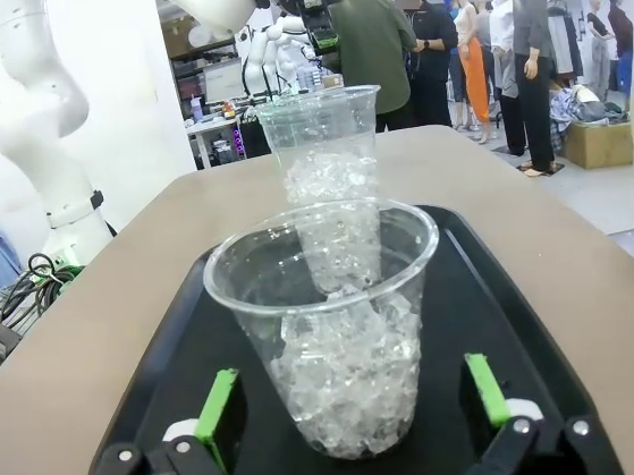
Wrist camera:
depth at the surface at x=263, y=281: 0.2 meters
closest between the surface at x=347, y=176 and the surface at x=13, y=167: the surface at x=347, y=176
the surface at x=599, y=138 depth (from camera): 2.5 meters
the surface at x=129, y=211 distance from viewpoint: 1.8 meters
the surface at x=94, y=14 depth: 1.4 meters
